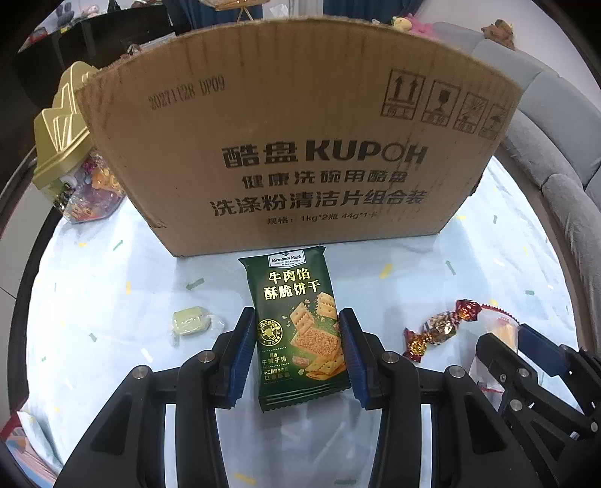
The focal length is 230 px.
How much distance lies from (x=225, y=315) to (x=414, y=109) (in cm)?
16.4

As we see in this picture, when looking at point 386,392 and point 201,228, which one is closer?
point 386,392

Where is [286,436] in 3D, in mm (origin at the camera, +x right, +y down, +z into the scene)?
(-7, 111, 109)

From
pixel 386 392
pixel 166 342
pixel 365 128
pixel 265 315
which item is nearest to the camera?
pixel 386 392

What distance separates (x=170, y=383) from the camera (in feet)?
0.21

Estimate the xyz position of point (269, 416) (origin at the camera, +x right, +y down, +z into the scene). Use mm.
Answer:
(-17, 99, 116)

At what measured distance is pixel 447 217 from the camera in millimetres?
156

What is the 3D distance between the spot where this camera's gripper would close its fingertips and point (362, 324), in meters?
0.05

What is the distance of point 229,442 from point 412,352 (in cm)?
13.2

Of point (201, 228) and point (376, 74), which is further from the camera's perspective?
point (201, 228)

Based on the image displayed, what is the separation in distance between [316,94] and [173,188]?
85mm

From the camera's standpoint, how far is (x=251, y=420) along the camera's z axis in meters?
0.11

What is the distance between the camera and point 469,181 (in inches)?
4.70

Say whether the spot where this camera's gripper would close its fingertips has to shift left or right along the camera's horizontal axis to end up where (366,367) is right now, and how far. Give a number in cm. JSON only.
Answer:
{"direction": "right", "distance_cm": 2.5}

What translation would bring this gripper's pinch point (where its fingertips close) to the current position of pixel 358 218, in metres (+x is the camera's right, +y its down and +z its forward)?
(0.040, -0.059, 0.019)

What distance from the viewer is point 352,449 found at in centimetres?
10.3

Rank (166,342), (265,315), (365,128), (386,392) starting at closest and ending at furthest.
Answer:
(386,392) → (365,128) → (265,315) → (166,342)

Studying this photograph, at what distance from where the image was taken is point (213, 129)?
82 millimetres

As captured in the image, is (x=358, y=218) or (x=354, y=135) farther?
(x=358, y=218)

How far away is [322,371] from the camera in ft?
0.34

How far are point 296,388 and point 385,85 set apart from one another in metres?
0.14

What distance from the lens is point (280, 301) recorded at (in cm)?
11.8

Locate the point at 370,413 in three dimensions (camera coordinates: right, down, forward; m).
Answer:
(0.046, 0.100, 0.115)

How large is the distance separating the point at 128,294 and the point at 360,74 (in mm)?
216

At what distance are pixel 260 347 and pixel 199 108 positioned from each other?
0.11 m

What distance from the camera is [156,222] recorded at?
0.13 meters

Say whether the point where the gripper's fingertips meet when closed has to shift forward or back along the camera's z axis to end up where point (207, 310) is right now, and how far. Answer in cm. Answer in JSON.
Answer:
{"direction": "forward", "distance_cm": 2.1}
